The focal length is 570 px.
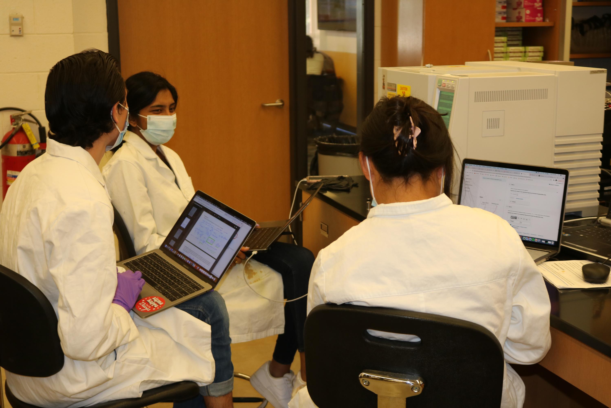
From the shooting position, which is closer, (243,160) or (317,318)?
(317,318)

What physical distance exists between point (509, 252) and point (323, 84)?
2706 millimetres

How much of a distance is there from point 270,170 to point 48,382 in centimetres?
242

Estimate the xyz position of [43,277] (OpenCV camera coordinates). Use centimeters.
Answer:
(-56, 16, 121)

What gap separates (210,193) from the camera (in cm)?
345

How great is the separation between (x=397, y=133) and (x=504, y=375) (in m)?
0.54

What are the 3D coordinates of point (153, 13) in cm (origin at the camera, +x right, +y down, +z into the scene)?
(-84, -105, 314)

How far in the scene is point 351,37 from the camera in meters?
3.57

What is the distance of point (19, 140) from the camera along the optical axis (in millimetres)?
2627

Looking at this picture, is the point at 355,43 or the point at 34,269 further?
the point at 355,43

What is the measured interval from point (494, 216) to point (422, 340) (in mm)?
296

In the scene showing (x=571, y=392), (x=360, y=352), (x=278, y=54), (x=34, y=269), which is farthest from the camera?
(x=278, y=54)

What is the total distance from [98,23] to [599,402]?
2.84m

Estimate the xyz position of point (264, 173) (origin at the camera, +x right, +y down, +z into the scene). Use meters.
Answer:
(-0.26, -0.19, 3.55)

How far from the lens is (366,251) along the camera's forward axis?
1.05 meters

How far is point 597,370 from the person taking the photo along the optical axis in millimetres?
1155

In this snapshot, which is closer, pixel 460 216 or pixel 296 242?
pixel 460 216

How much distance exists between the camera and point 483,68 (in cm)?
209

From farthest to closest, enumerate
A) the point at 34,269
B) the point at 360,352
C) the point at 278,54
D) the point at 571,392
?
the point at 278,54
the point at 571,392
the point at 34,269
the point at 360,352

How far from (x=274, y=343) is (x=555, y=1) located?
277 centimetres

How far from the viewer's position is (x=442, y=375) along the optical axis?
0.98m

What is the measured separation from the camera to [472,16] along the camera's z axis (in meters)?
3.29

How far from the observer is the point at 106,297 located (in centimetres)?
120
